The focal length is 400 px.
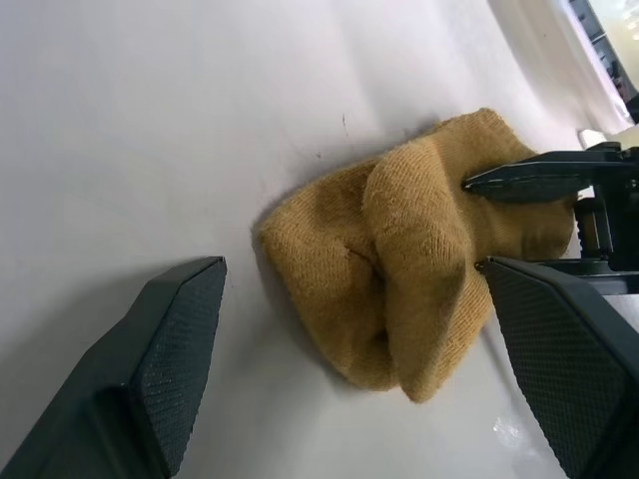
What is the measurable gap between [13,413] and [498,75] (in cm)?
30.8

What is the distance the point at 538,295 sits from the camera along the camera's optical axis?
0.078 m

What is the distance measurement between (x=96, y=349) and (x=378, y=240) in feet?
0.250

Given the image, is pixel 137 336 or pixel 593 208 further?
pixel 593 208

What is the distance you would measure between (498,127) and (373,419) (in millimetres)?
132

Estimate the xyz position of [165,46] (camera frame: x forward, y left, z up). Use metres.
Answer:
(0.113, 0.045, 0.057)

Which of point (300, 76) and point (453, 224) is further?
point (300, 76)

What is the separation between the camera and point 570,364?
0.222ft

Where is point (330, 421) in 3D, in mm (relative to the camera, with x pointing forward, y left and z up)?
(106, -3, -49)

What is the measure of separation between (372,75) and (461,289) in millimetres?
114

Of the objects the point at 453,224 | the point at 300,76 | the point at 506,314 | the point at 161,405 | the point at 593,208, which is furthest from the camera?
the point at 593,208

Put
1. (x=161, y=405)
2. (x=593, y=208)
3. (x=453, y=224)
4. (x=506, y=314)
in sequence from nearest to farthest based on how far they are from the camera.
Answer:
(x=161, y=405) < (x=506, y=314) < (x=453, y=224) < (x=593, y=208)

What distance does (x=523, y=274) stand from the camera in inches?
3.32

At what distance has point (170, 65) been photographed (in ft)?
0.367

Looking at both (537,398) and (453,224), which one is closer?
(537,398)

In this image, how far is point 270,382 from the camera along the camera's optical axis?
9.8 centimetres

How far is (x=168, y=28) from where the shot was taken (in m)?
0.116

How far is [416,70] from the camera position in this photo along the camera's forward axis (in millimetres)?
200

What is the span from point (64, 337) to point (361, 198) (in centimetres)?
8.6

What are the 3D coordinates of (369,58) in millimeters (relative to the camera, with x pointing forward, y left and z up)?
(178, -22, 83)

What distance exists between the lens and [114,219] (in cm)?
8.9

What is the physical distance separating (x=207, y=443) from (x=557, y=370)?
71mm

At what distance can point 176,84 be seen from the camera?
0.364ft
